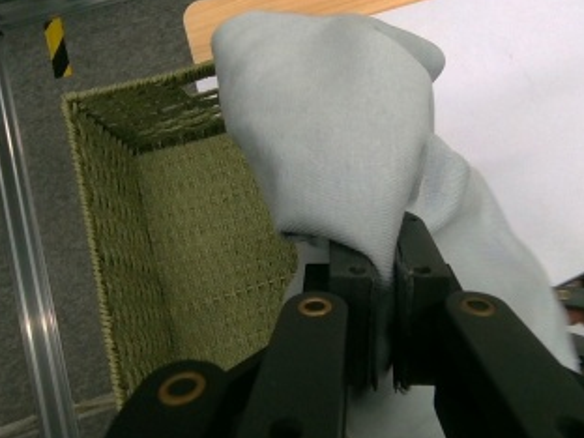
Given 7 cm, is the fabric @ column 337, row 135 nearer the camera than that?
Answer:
Nope.
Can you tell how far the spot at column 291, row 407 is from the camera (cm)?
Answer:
5.1 cm.
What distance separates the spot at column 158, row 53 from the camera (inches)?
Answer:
47.7 in.
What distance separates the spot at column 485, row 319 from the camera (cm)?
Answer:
6.5 cm.
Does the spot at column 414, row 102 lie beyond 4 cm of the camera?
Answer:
Yep.
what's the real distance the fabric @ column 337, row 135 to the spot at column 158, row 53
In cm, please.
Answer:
126.7 cm.
